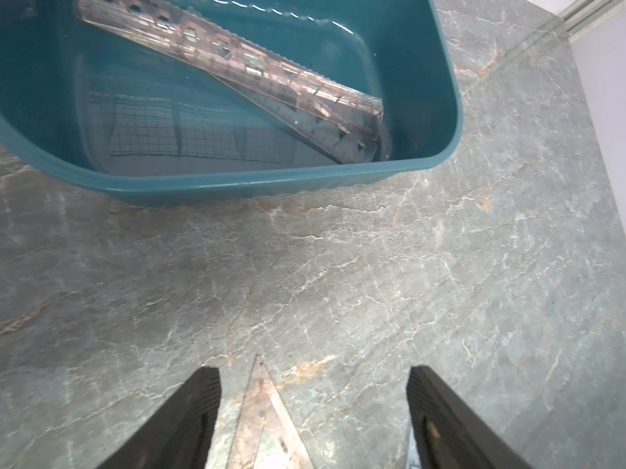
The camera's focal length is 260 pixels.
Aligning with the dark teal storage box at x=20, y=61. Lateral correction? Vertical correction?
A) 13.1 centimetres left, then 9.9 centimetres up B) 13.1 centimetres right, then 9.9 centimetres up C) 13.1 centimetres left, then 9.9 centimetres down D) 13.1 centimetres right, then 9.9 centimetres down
A
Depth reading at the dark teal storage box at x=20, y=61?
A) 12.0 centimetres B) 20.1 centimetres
A
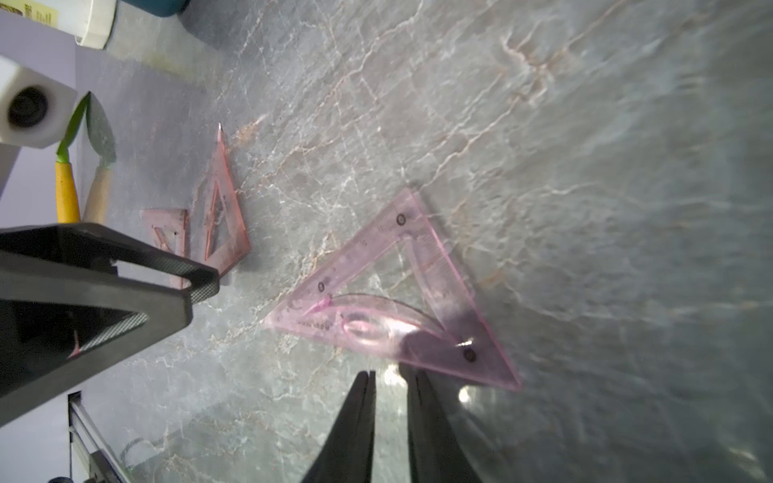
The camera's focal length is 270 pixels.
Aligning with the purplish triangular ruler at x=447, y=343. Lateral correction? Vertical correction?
2.0 centimetres right, then 1.5 centimetres up
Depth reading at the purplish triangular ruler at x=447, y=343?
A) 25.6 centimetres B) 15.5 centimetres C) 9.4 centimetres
C
